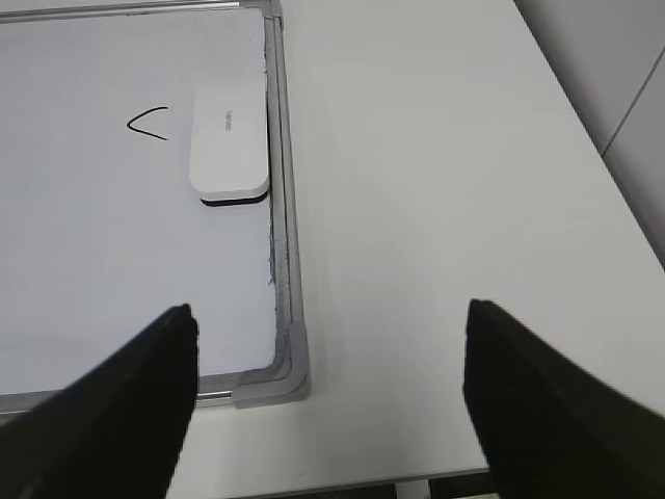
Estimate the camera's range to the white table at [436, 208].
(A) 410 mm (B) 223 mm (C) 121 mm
(A) 410 mm
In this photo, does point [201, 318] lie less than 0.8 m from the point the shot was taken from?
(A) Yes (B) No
(A) Yes
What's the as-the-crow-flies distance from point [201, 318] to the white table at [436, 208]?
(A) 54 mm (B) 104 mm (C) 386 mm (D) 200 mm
(D) 200 mm
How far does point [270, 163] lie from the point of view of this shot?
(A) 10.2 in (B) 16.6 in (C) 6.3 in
(B) 16.6 in
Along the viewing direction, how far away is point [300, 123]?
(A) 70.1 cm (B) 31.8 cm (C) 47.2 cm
(C) 47.2 cm
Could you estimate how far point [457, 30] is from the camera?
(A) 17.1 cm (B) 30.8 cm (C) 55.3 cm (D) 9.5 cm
(C) 55.3 cm
